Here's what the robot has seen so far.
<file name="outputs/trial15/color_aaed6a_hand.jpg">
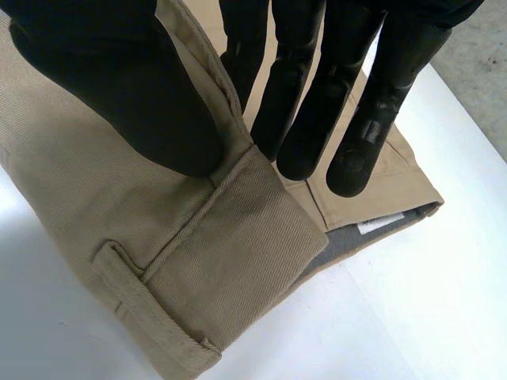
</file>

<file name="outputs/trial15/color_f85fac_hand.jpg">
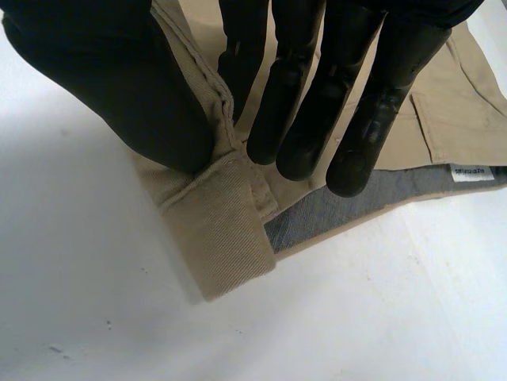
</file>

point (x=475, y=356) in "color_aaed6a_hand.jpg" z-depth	0.264 m
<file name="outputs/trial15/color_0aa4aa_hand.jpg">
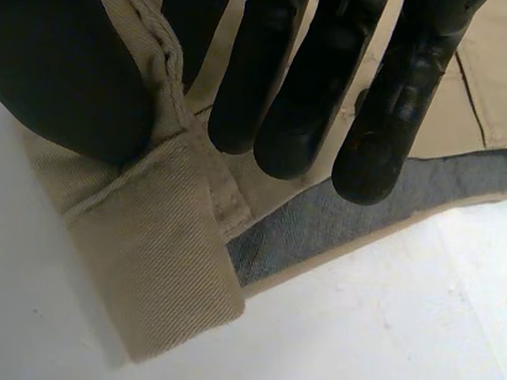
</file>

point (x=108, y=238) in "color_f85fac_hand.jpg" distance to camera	0.130 m
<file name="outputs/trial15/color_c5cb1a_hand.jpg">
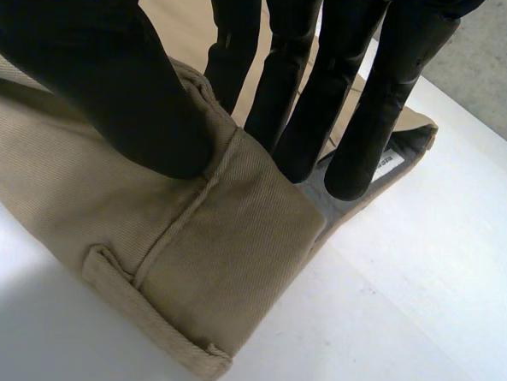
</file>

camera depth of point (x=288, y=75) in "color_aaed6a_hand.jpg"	0.136 m
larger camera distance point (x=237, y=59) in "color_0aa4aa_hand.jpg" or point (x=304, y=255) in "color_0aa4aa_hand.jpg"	point (x=304, y=255) in "color_0aa4aa_hand.jpg"
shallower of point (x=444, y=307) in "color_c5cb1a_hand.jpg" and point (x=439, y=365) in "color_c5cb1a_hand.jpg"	point (x=439, y=365) in "color_c5cb1a_hand.jpg"
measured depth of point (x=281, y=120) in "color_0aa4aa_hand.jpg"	0.122 m
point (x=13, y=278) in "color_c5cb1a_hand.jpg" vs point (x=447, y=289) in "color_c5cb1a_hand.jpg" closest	point (x=13, y=278) in "color_c5cb1a_hand.jpg"
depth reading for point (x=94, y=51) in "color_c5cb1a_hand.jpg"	0.060 m
